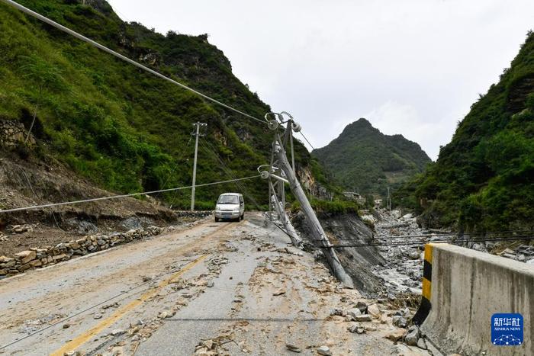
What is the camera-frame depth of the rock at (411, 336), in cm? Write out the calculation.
Edge pixels: (413, 325), (413, 345)
Physical span across the view ≈ 24.6 cm
Span in the image = 345 - 325 = 20 px
Focal length ≈ 280 px
Distance = focal length * physical span / span in the image = 280 * 24.6 / 20 = 344.4 cm
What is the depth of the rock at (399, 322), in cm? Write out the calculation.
Edge pixels: (392, 321), (407, 321)
Physical span across the view ≈ 20.9 cm
Span in the image = 407 - 392 = 15 px
Distance = focal length * physical span / span in the image = 280 * 20.9 / 15 = 390.1 cm
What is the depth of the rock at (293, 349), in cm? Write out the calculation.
Edge pixels: (285, 346), (301, 350)
Physical span across the view ≈ 20.1 cm
Span in the image = sqrt((301 - 285)^2 + (350 - 346)^2) = 16 px
Distance = focal length * physical span / span in the image = 280 * 20.1 / 16 = 351.8 cm
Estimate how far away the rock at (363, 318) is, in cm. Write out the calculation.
Edge pixels: (353, 318), (372, 318)
Physical span across the view ≈ 26.9 cm
Span in the image = 372 - 353 = 19 px
Distance = focal length * physical span / span in the image = 280 * 26.9 / 19 = 396.4 cm
